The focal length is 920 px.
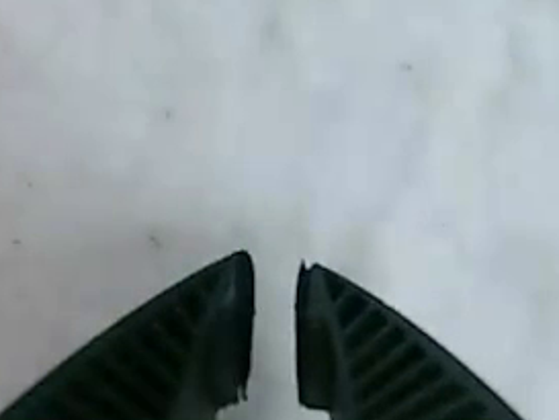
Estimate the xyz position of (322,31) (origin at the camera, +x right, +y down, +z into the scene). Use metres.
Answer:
(0.008, -0.033, 0.171)

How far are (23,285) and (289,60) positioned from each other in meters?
0.06

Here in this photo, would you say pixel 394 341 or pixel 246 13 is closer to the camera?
pixel 394 341

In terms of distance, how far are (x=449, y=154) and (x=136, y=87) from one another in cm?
5.9

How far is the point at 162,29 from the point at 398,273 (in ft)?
0.21

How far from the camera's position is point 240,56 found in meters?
0.17

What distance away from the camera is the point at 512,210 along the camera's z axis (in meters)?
0.17

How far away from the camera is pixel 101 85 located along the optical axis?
17.1 centimetres

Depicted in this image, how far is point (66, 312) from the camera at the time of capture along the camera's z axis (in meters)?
0.17

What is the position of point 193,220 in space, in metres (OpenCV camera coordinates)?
(-0.016, 0.002, 0.169)

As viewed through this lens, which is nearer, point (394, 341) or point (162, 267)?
point (394, 341)

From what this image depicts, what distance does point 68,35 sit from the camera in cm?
17.2

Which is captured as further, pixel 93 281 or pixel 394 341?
pixel 93 281

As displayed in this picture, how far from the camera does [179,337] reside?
12.2 centimetres

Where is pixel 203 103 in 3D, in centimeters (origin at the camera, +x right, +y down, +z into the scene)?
(-1.4, -2.0, 17.1)

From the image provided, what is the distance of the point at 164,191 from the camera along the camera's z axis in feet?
0.56

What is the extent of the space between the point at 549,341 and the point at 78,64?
0.328 feet

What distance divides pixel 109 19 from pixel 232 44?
2.3cm

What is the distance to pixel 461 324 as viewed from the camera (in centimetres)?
16.7

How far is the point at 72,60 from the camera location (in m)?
0.17
